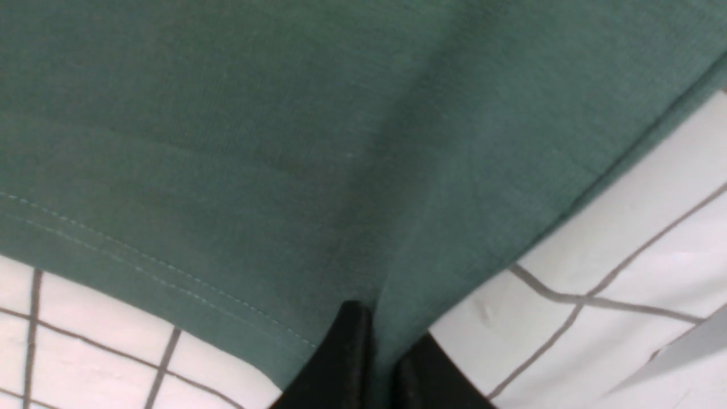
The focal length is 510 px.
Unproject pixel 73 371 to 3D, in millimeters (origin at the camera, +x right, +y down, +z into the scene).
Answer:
(-89, 49, 155)

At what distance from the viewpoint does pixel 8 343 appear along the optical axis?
0.489ft

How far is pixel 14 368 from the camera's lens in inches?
6.17

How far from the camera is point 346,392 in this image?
7.8 cm

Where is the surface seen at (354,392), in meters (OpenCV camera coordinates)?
(-0.002, 0.028, 0.078)

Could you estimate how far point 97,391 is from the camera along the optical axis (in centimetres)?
16.1

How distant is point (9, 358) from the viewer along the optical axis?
153 mm

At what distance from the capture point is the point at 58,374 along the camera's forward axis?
0.157 m

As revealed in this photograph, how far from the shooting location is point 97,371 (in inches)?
6.08

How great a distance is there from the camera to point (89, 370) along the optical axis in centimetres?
15.4

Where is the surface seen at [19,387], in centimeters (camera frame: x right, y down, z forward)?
(-11.1, 5.6, 16.3)

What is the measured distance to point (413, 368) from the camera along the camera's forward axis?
3.36 inches
